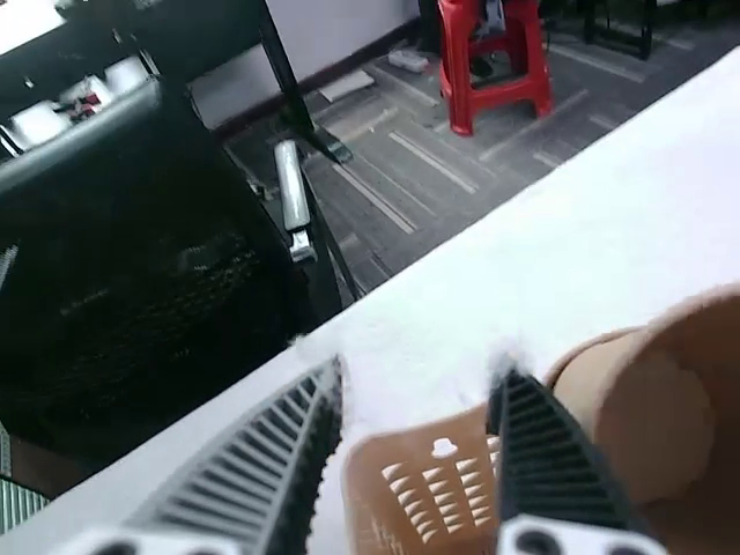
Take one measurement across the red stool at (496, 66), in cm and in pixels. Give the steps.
Physical size ≈ 29.9 cm
Edge pixels: (441, 68), (546, 65)
Size in pixels = √((546 - 441)² + (68 - 65)²) = 105 px
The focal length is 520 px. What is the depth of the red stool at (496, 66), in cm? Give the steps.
Depth = focal length · physical size / size in pixels = 520 · 29.9 / 105 = 148.1 cm
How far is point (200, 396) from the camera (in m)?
0.73
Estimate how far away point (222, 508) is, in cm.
8.4
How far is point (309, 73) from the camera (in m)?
1.99
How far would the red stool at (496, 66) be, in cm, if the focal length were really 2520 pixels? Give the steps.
Depth = focal length · physical size / size in pixels = 2520 · 29.9 / 105 = 717.6 cm
